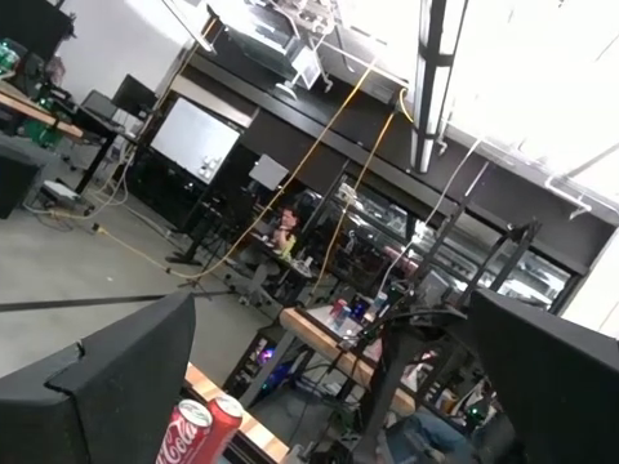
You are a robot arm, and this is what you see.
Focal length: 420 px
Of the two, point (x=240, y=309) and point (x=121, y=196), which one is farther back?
point (x=121, y=196)
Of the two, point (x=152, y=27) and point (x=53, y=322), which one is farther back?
point (x=152, y=27)
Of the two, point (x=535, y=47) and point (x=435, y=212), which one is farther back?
point (x=435, y=212)
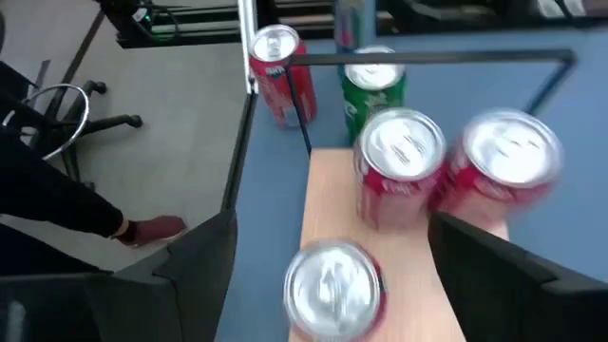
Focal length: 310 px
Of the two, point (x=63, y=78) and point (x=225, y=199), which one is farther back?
point (x=63, y=78)
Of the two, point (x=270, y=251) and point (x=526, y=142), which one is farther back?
point (x=270, y=251)
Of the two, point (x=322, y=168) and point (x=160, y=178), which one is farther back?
point (x=160, y=178)
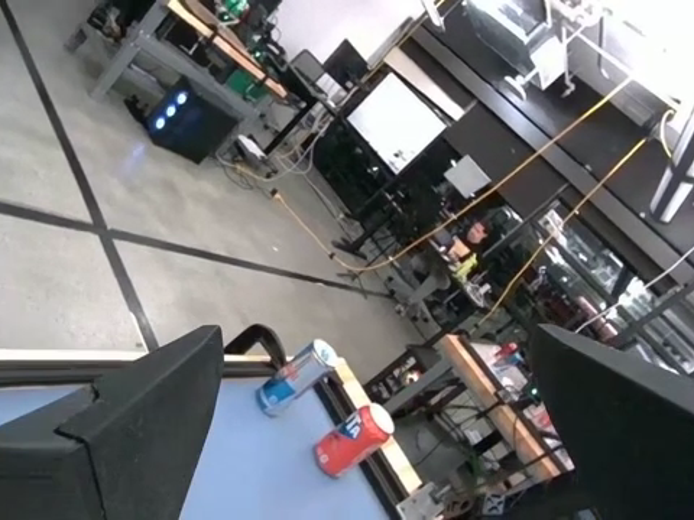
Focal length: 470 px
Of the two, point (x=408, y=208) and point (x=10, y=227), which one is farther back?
point (x=408, y=208)
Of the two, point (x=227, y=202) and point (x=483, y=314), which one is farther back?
point (x=483, y=314)
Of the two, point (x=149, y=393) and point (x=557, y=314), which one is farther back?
point (x=557, y=314)
